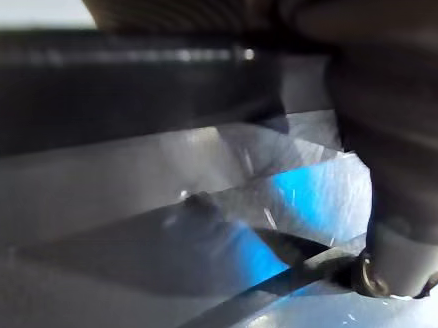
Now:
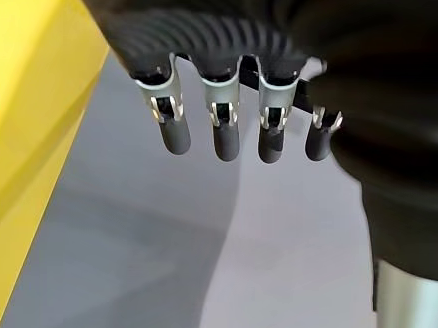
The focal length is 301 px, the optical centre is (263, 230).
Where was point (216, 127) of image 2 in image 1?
moved
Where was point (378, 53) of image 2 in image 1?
on the gripper
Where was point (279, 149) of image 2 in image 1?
moved
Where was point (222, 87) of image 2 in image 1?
moved
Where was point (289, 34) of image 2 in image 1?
on the gripper
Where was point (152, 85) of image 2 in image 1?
moved
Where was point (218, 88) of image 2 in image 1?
moved
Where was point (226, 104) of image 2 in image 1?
moved
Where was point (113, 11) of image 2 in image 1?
on the gripper
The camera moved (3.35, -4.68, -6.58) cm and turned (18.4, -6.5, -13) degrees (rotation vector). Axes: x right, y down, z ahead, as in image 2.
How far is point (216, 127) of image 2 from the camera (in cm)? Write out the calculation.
Same point in image 1: it moved, so can't triangulate
Depth ≈ 15.0 cm
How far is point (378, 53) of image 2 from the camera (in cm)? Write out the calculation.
Same point in image 1: it moves with the camera, so can't triangulate
Depth ≈ 5.1 cm
